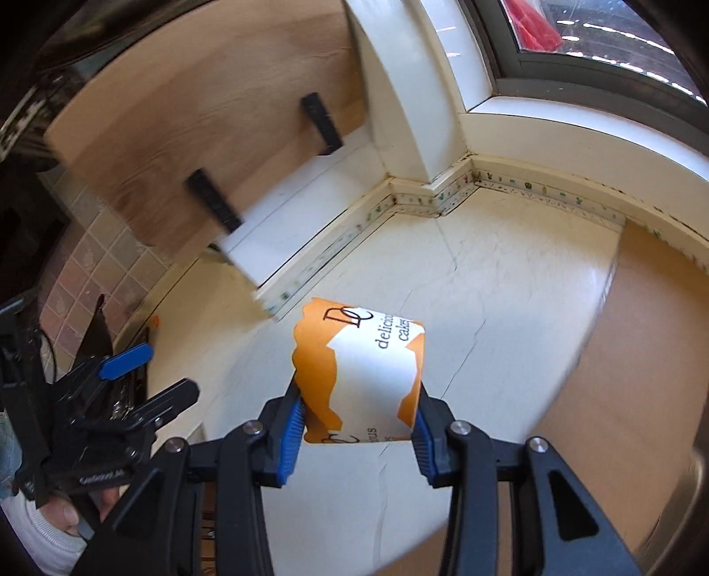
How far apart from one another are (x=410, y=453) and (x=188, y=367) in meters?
0.396

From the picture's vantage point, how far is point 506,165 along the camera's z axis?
0.299m

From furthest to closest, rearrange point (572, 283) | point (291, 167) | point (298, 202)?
1. point (298, 202)
2. point (291, 167)
3. point (572, 283)

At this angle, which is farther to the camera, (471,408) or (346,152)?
(346,152)

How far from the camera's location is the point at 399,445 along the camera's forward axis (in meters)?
0.200

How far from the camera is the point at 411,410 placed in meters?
0.090

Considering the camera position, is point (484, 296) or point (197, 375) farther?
point (197, 375)

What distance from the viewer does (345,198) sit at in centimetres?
36.9

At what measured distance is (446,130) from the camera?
304mm

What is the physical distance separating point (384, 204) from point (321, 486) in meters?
0.378

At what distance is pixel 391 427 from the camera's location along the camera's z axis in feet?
0.310

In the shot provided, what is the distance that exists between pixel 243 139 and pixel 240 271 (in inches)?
6.73

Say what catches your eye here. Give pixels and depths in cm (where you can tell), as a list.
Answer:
- paper cup [361, 377]: 9.0 cm
- white sleeve [49, 532]
- worktop [510, 288]: 23.7 cm

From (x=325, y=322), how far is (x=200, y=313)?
1.635ft

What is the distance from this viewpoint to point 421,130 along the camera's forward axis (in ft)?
0.935

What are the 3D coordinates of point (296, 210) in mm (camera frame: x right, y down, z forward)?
(-77, -122, 334)

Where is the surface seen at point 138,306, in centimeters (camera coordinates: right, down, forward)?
(-66.4, 0.7, 63.7)

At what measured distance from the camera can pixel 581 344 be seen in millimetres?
171
